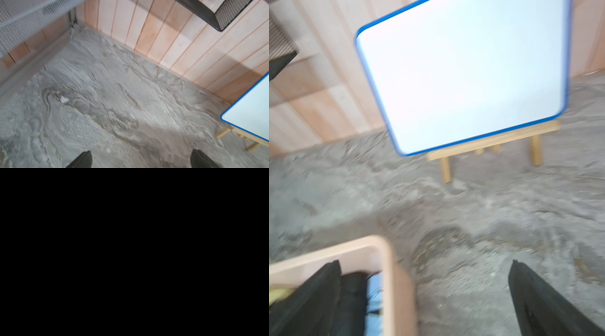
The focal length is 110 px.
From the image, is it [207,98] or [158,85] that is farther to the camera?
[207,98]

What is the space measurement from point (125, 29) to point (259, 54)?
1.744ft

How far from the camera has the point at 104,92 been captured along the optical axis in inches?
14.35

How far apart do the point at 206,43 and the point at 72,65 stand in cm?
49.5

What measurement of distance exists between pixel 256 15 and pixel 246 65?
185 mm

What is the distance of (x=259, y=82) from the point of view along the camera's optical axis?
0.29 m

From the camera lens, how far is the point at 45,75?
33.5cm

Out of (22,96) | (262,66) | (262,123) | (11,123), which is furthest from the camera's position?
(262,66)

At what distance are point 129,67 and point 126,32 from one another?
15.5cm

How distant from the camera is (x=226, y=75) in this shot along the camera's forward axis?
49.3 centimetres

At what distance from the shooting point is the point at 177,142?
0.35 m

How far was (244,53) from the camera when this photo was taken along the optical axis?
41.4 cm

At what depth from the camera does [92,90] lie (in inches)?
13.95

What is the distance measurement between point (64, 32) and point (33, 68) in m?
0.17

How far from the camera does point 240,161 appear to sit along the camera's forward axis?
1.305 feet

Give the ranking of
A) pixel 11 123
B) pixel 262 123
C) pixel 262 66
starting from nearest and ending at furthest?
1. pixel 11 123
2. pixel 262 123
3. pixel 262 66

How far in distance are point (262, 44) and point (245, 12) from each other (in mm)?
139

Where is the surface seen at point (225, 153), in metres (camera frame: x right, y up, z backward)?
(0.352, -0.251, -0.394)

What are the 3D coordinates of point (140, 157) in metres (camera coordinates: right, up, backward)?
(0.016, -0.193, -0.300)

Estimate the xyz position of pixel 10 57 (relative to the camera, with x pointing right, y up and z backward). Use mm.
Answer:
(-325, 64, -318)

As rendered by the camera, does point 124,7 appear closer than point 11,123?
No

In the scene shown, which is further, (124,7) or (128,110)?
(124,7)

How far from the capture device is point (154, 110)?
389 mm
